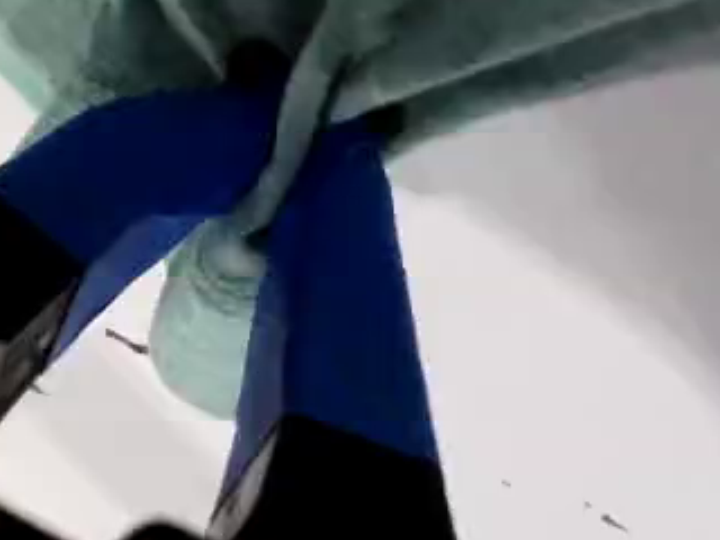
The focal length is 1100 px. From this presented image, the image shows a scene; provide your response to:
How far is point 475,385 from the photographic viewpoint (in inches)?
7.92

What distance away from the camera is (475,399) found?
0.20 m

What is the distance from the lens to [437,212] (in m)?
0.17

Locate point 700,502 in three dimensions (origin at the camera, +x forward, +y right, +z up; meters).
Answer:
(0.202, 0.060, -0.041)

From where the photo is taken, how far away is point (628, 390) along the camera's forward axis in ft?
0.62

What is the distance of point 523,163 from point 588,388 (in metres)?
0.05

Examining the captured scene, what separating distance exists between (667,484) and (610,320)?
40 mm

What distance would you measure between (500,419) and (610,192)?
0.06m

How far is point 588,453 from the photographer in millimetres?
203

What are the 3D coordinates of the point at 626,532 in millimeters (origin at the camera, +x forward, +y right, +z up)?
(214, 49, -49)

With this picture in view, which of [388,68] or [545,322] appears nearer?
[388,68]

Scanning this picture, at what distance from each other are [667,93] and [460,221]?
0.04 meters

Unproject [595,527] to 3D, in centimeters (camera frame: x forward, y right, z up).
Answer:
(21.7, 4.4, -4.9)

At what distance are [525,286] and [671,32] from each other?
0.06 meters

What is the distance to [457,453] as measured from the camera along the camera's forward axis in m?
0.22

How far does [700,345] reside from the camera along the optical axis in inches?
6.90

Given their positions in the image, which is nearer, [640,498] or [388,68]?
[388,68]

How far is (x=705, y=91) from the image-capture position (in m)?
0.14

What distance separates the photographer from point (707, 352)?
17.6cm
